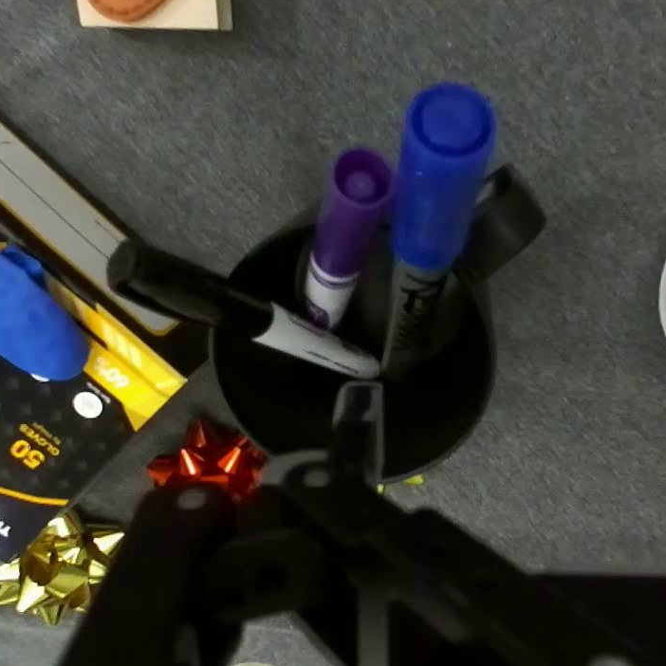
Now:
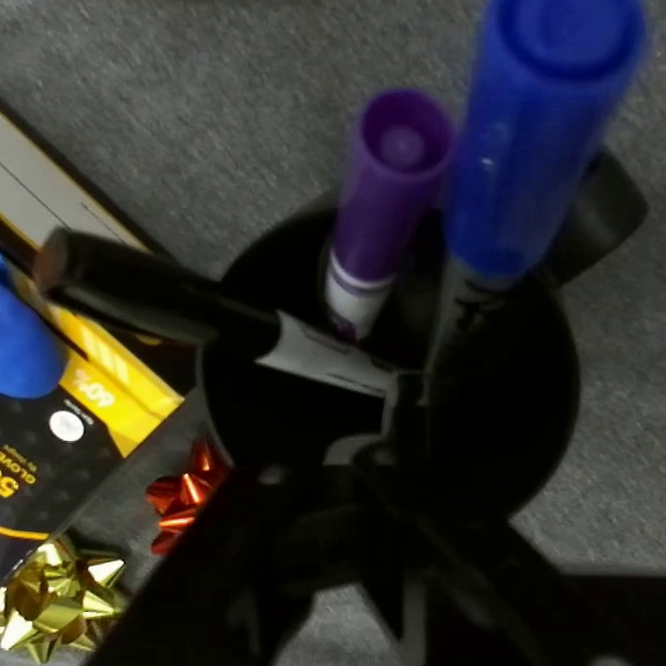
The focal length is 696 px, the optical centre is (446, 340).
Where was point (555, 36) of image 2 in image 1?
[443, 131]
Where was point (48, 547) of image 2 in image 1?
[59, 521]
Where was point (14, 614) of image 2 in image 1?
[28, 581]
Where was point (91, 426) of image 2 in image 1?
[109, 404]
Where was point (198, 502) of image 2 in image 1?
[192, 475]
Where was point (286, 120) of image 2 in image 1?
[268, 150]
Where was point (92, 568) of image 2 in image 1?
[96, 540]
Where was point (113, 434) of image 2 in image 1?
[127, 410]
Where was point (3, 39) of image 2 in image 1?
[26, 83]
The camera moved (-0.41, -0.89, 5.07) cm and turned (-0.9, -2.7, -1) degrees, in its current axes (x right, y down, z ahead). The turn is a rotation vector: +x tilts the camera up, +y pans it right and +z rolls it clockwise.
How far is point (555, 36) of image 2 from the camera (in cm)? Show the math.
Same point in image 1: (443, 131)
Lens distortion: small
With the camera's turn undone = (443, 131) rotated by (0.9, 2.7, 1) degrees = (480, 119)
Disparity in y = 119 - 36 = 83 px
Pixels from centre = 119 - 340 = -221 px
Depth = (focal length * move down - pixels from centre * move ahead) / disparity = (696 * (-0.89) - (-221) * 5.07) / 83 = (-619.44 - (-1120.47)) / 83 = 501.03 / 83 = 6.0 cm
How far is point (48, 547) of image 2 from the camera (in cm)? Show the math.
Same point in image 1: (59, 521)
Lens distortion: small
With the camera's turn undone = (59, 521) rotated by (0.9, 2.7, 1) degrees = (99, 499)
Disparity in x = 99 - 48 = 51 px
Pixels from centre = 99 - 446 = -347 px
Depth = (focal length * move right - pixels from centre * move ahead) / disparity = (696 * (-0.41) - (-347) * 5.07) / 51 = (-285.36 - (-1759.29)) / 51 = 1473.93 / 51 = 28.9 cm
